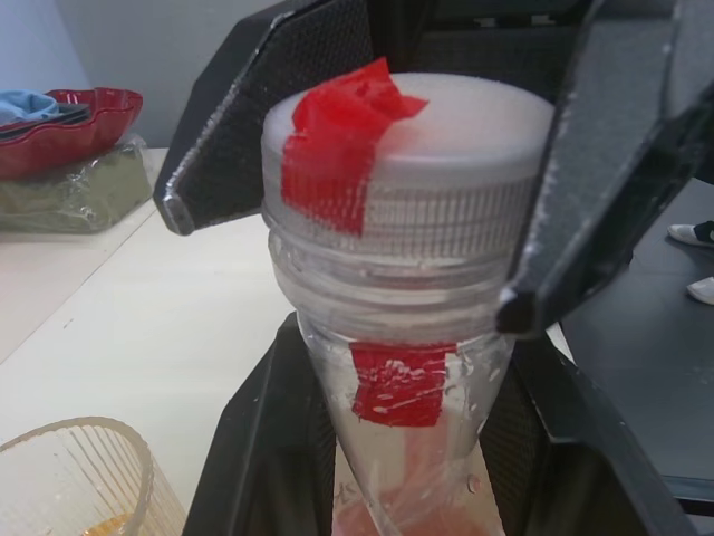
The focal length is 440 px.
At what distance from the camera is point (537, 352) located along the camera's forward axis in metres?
0.06

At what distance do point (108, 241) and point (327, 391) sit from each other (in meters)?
0.46

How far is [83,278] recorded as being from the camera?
392 mm

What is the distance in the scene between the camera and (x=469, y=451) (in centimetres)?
6.8

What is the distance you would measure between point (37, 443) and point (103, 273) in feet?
0.93

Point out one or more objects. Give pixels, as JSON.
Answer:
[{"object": "glass", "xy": [74, 479]}]

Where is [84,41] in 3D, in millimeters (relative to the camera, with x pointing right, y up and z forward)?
(-460, 379, 739)

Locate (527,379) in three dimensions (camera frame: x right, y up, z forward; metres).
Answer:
(0.024, -0.016, 0.060)

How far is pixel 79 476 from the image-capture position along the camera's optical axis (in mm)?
156

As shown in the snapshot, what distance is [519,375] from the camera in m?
0.06

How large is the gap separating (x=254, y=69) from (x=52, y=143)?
1.548 feet

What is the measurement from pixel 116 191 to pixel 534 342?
514 mm

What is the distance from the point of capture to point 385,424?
0.06 m

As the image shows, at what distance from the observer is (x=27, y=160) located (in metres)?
0.42

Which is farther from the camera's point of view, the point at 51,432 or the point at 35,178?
the point at 35,178

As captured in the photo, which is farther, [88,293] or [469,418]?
[88,293]

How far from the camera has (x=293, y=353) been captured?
6.5 cm

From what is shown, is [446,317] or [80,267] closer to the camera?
[446,317]
